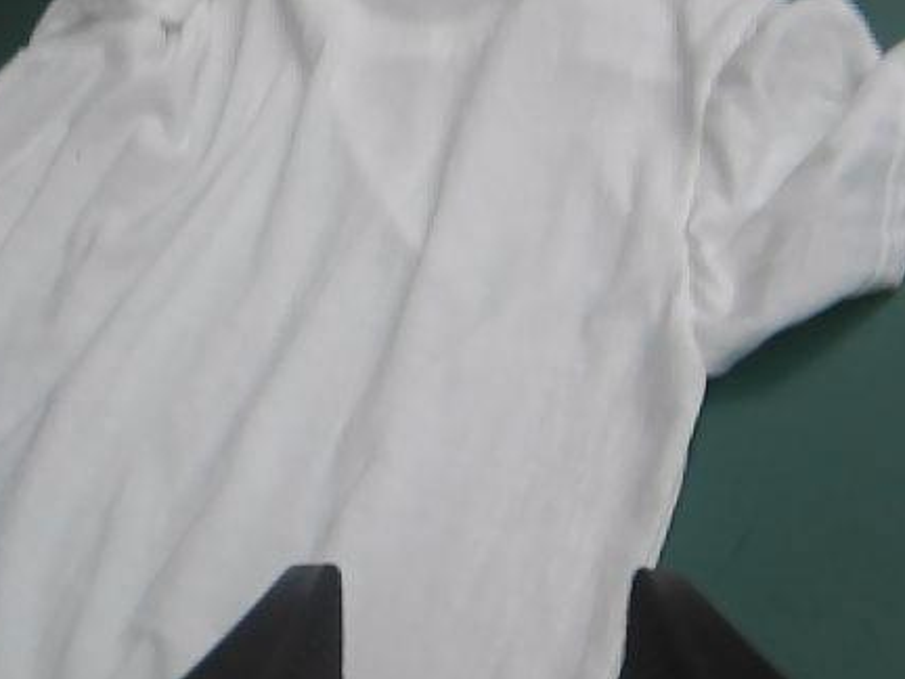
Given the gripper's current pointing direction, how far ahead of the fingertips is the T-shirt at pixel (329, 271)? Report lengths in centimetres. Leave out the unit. 32.1
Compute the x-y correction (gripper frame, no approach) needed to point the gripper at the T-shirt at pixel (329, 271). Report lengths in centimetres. left by 6.2 / down by 4.3
